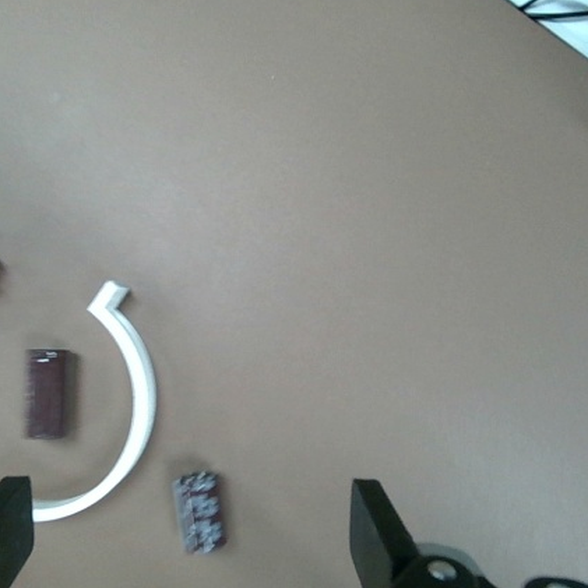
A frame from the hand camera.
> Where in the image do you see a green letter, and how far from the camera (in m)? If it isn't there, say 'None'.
None
> How much lateral travel brings the tool tip in line with the brown block at (48, 391)? (Unit: m) Number only. Count right as positive. If it isn't there, say 'None'.
-0.11
